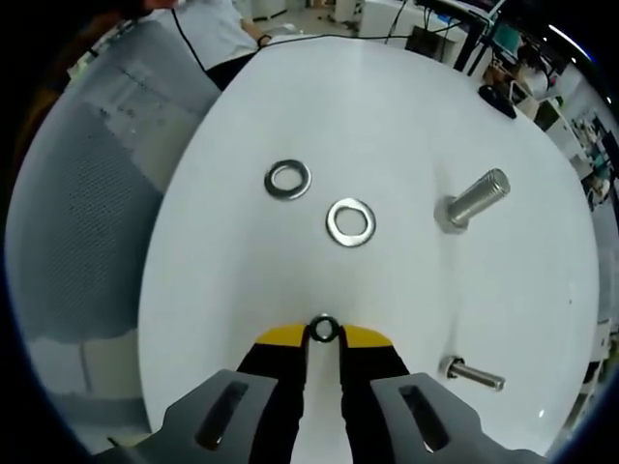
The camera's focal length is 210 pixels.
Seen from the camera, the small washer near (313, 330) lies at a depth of 12cm.
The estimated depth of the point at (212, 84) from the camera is 18cm.
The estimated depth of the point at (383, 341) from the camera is 8cm.
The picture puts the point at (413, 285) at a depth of 13cm.
